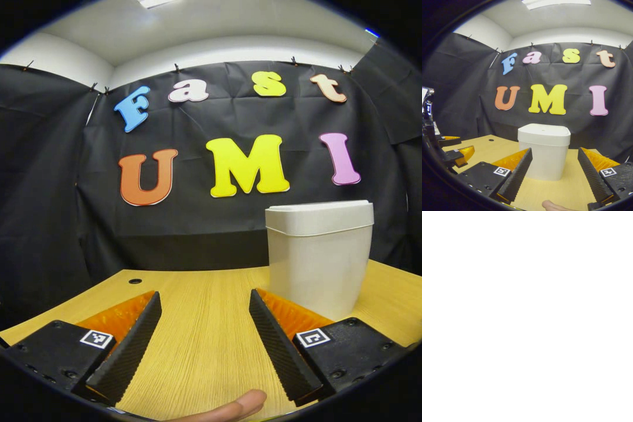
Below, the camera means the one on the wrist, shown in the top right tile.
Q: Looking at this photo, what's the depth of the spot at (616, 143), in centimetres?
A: ~45.4 centimetres
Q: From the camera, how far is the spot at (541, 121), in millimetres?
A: ~835 millimetres
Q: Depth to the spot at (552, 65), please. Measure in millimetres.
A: ~873 millimetres
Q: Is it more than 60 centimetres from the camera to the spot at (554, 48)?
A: yep
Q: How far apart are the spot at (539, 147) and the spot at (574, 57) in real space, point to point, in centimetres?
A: ~99.7 centimetres
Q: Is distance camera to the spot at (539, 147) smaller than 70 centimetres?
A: yep
